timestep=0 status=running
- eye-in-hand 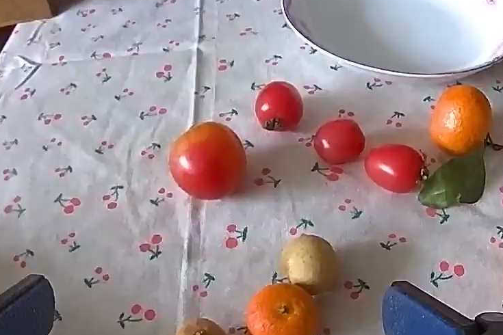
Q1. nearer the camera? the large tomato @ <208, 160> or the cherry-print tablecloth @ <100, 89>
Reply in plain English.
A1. The large tomato.

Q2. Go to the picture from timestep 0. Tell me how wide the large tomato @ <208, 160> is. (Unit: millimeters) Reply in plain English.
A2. Probably around 42 mm.

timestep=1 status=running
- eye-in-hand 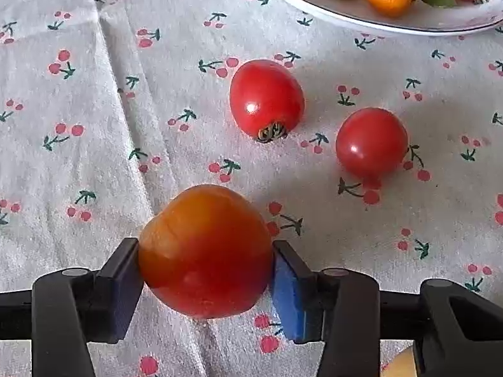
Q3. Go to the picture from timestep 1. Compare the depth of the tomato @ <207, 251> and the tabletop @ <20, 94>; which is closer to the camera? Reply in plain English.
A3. The tomato.

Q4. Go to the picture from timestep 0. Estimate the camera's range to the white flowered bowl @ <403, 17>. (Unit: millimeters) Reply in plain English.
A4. Roughly 378 mm.

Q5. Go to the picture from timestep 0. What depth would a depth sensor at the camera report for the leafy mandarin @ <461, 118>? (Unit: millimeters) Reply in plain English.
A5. Estimated at 265 mm.

